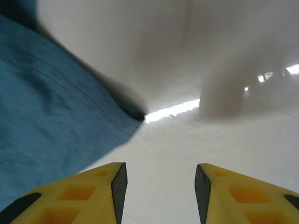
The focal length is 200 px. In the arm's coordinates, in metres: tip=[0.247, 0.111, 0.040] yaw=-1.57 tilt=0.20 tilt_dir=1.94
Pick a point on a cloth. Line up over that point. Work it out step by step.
Cloth: at (39, 100)
Going straight down, the gripper lands at: (169, 133)
Error right in the picture ~ -0.077 m
Error up in the picture ~ 0.015 m
Picture right, in the arm's axes = (cos(yaw), sin(yaw)) = (cos(-1.57), sin(-1.57)) = (0.001, -1.000)
Picture up, in the arm's axes = (-sin(yaw), cos(yaw)) = (1.000, 0.001)
Move = error right * picture right + error up * picture up = -0.077 * (0.001, -1.000) + 0.015 * (1.000, 0.001) = (0.015, 0.077) m
Goal = tip + move = (0.247, 0.111) + (0.015, 0.077) = (0.262, 0.188) m
Length of the move = sqrt(0.015**2 + 0.077**2) = 0.078 m
Lined up to begin with (within 0.02 m)? 0.078 >= 0.02, so no
